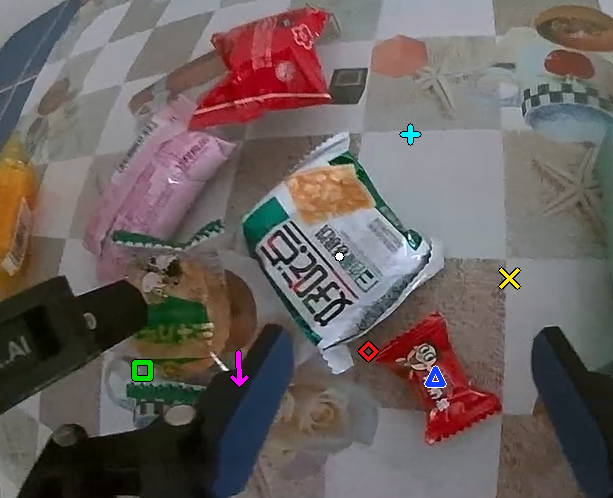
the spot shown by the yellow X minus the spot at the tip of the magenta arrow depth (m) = 0.06
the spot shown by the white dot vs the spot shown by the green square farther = spot shown by the green square
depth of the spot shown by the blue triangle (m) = 0.14
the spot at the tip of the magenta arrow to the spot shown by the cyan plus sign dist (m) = 0.14
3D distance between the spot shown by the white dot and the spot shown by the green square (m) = 0.12
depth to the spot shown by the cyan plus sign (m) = 0.18
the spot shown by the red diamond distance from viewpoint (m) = 0.16
